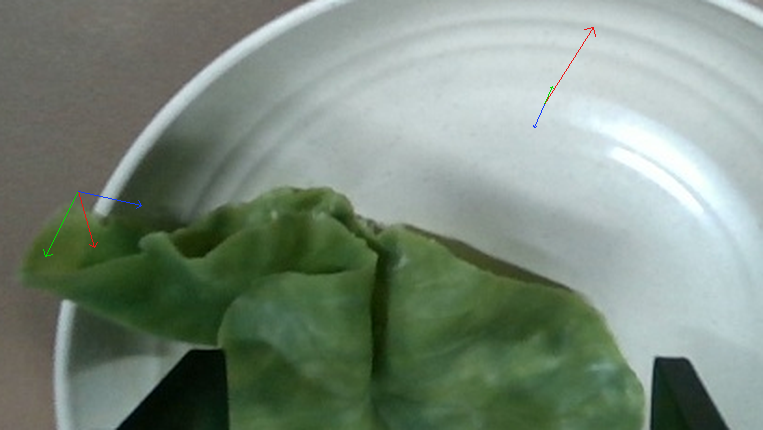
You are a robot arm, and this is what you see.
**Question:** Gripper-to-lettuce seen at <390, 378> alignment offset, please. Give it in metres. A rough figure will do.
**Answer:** left 0.01 / up 0.01

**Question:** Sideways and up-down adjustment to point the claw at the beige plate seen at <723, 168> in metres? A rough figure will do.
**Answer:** right 0.06 / up 0.05

